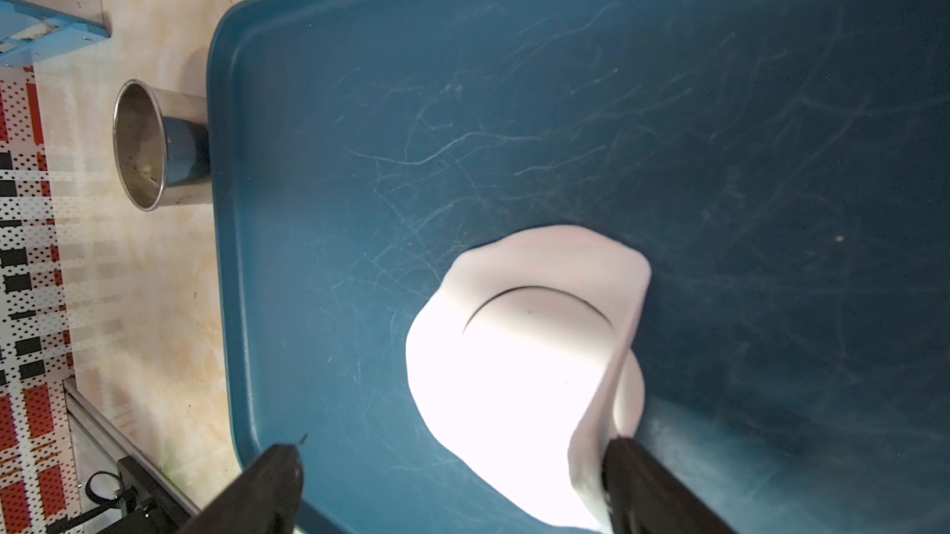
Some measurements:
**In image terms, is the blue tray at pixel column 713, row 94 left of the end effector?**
no

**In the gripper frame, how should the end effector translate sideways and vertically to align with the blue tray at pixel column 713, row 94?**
It's 0.070 meters to the right and 0.080 meters up in the gripper's frame.

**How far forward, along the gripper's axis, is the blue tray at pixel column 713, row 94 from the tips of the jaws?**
The blue tray at pixel column 713, row 94 is 0.045 meters ahead.

